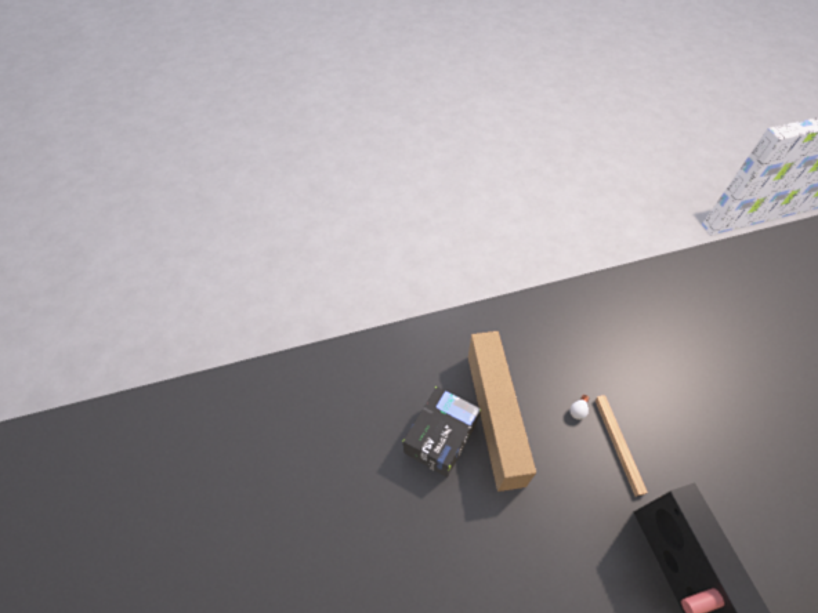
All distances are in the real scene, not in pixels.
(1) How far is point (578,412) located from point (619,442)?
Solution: 7.2 centimeters.
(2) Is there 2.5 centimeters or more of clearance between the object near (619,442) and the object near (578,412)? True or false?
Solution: False.
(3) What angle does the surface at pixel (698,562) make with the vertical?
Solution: 0 deg.
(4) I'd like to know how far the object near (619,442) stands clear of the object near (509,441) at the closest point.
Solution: 14.2 centimeters.
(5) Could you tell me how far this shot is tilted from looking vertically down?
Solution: 36 deg.
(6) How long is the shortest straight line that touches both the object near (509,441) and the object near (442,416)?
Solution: 0.8 centimeters.
